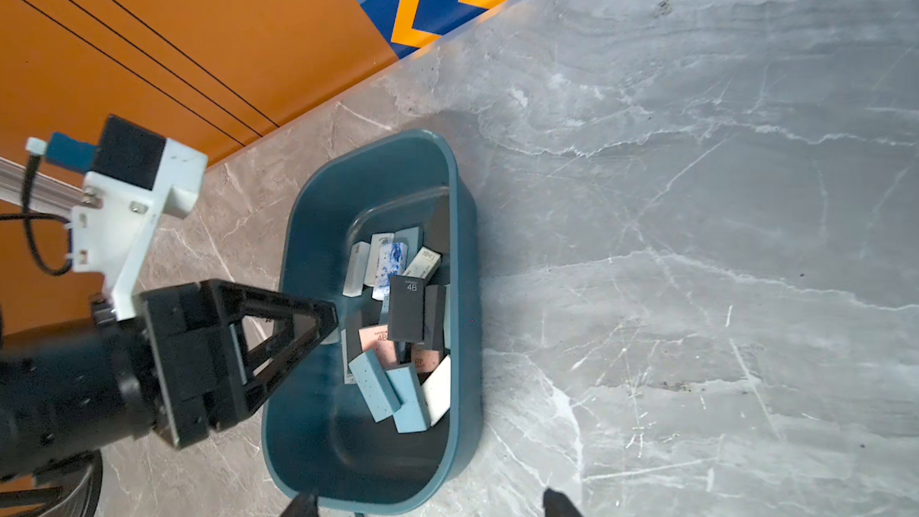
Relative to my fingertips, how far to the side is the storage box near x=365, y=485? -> 0.047 m left
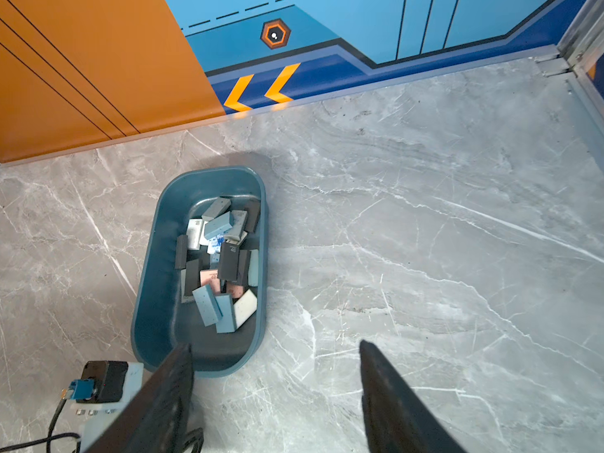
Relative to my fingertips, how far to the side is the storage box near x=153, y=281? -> 0.166 m left
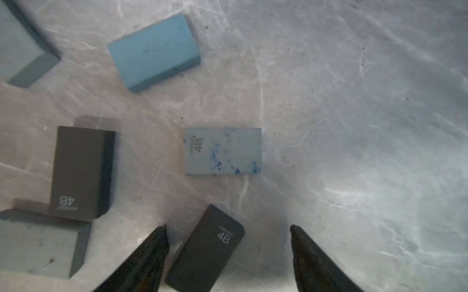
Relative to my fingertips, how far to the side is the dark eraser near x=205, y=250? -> 0.014 m left
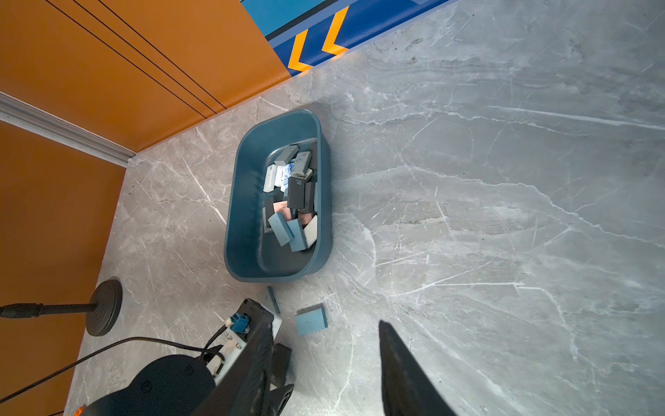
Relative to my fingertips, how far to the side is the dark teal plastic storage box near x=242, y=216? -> 0.141 m left
